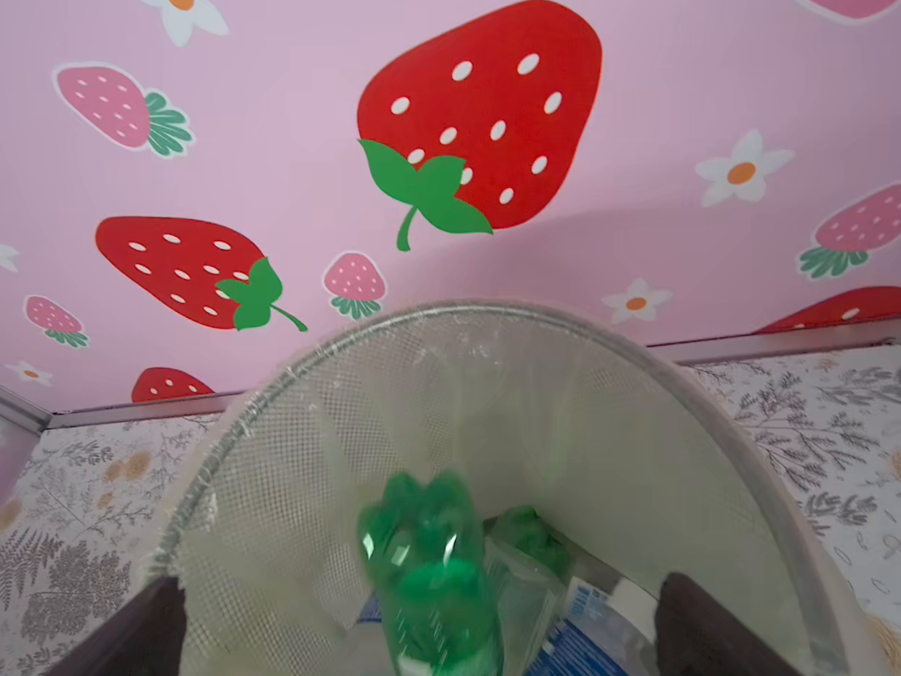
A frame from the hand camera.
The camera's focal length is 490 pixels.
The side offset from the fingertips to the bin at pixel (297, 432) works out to 6.7 cm to the left.
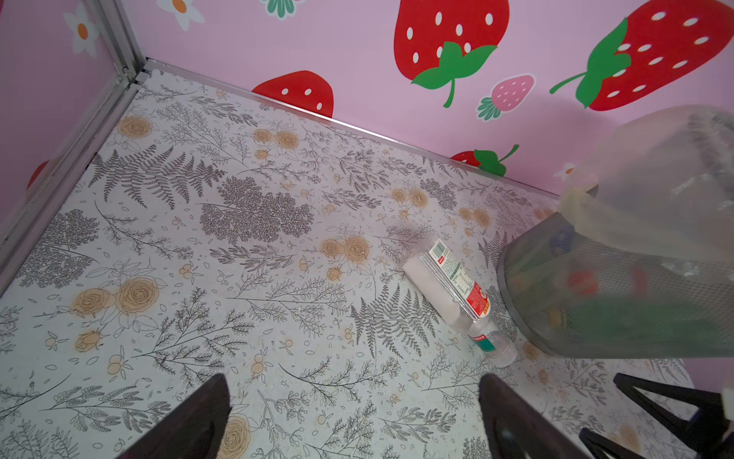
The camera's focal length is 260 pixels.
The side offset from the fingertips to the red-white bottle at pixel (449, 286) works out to 13.3 cm to the right.
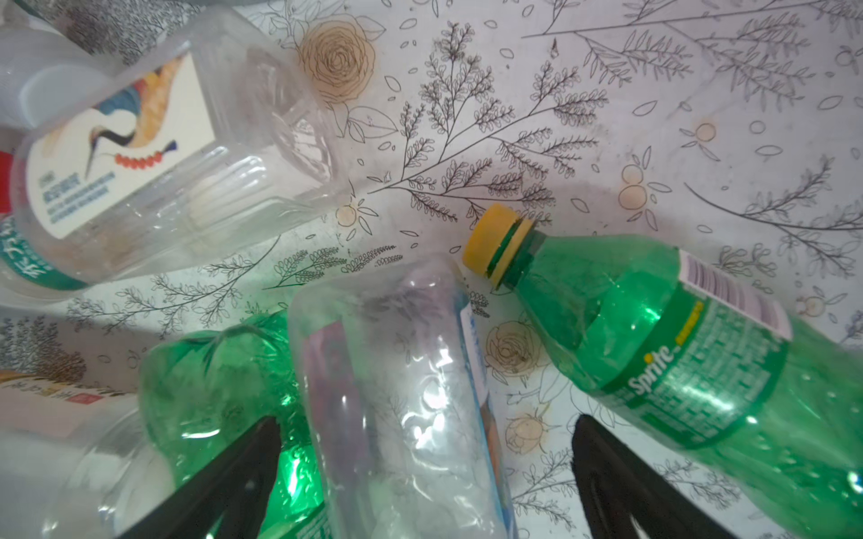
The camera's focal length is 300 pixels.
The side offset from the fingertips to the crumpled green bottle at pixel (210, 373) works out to 7.4 cm to the left.
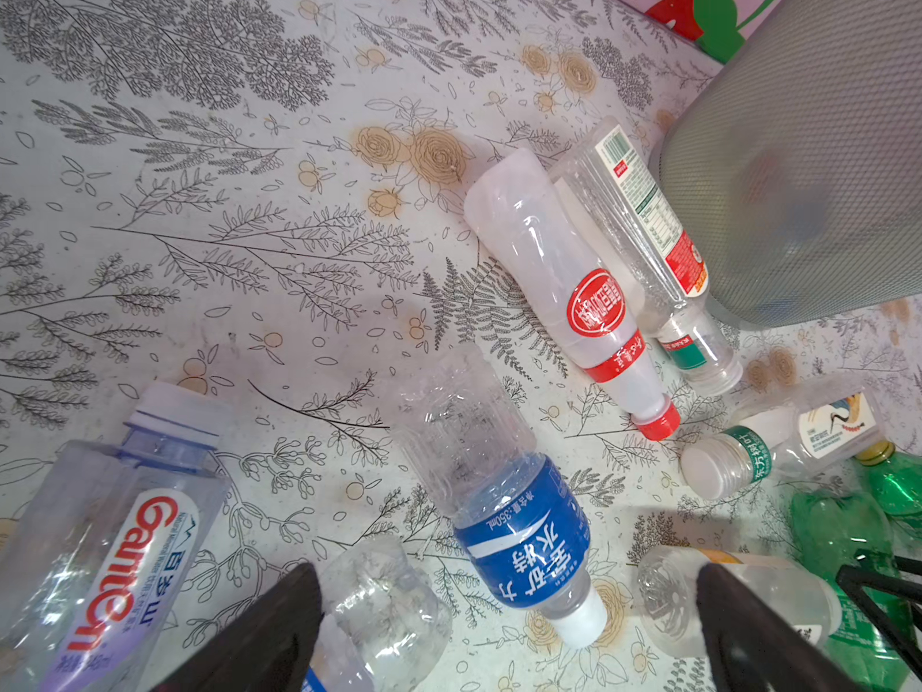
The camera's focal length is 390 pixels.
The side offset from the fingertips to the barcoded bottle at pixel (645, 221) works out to 9.0 cm to the right.
